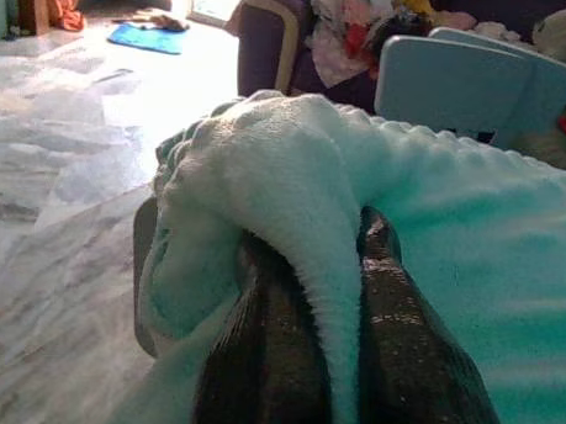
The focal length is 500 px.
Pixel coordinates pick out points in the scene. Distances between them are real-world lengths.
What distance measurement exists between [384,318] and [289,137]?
0.124 feet

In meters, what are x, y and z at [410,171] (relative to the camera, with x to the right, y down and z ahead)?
(0.033, -0.010, 0.129)

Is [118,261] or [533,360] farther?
[118,261]

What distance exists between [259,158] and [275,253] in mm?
18

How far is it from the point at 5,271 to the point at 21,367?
0.28m

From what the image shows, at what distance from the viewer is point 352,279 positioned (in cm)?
7.0

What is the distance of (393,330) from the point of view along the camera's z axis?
6.3 cm

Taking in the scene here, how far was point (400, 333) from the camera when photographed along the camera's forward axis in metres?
0.06

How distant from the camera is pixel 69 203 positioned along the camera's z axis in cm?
140.4

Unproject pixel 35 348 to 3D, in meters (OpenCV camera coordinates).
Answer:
(-0.506, 0.278, 1.026)

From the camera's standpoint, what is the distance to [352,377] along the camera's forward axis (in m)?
0.06

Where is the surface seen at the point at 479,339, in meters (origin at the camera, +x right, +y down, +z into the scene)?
(0.041, 0.026, 0.104)

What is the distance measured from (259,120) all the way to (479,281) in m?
0.06

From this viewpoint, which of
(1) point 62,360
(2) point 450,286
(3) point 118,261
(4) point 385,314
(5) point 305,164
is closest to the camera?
(4) point 385,314

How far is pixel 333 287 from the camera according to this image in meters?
0.07

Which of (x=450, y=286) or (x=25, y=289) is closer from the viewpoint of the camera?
(x=450, y=286)

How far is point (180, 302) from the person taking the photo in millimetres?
117

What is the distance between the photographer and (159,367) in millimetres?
101

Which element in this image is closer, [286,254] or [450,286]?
[286,254]

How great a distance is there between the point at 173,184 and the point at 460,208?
0.07 metres

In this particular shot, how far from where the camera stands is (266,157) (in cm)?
8.4

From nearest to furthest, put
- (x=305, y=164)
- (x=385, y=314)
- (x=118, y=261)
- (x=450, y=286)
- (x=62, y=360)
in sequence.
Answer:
(x=385, y=314)
(x=305, y=164)
(x=450, y=286)
(x=62, y=360)
(x=118, y=261)

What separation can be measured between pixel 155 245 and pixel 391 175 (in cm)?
6.0
